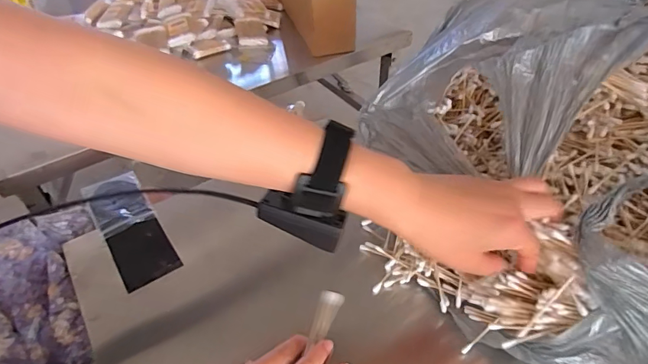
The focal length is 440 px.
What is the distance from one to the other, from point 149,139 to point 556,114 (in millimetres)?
349

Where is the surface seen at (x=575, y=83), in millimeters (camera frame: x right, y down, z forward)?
(236, -93, 413)

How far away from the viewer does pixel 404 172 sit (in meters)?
0.320

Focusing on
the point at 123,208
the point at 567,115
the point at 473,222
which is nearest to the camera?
the point at 473,222

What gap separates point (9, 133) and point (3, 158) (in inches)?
1.44

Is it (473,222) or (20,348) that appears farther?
(20,348)

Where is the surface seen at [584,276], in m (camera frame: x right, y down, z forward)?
(0.197, 0.071, 0.334)

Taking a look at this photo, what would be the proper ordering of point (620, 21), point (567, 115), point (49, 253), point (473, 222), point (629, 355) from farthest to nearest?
point (49, 253)
point (620, 21)
point (567, 115)
point (629, 355)
point (473, 222)

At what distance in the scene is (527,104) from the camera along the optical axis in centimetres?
40.3

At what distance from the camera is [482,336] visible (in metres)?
0.397

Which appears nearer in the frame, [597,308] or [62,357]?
[597,308]

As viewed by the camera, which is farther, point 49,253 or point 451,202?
point 49,253

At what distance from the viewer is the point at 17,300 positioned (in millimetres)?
463

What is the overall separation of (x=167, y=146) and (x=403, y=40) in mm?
745

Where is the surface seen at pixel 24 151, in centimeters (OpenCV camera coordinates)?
(-43.6, -4.4, 64.2)

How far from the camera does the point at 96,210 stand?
0.538 meters

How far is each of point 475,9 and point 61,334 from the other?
0.581m

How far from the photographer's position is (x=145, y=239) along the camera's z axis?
0.507 meters

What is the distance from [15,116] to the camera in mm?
234

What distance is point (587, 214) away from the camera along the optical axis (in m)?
0.338

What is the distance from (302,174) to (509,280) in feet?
0.705

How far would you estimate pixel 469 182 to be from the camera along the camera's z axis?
0.340 metres

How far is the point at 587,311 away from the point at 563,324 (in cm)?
2.6
